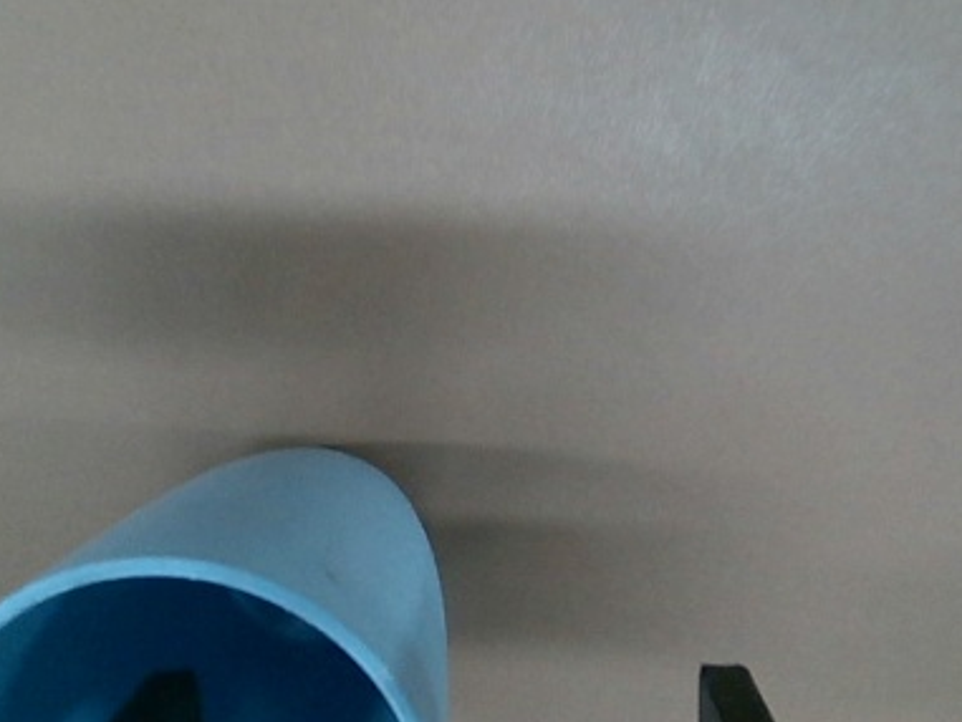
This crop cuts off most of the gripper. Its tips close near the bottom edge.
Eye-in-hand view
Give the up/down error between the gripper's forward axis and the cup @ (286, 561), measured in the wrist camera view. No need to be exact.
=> It's 3 centimetres up.
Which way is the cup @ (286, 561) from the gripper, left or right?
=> Left, as far as I can tell.
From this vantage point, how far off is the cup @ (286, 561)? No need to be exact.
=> Looks like 15 centimetres.
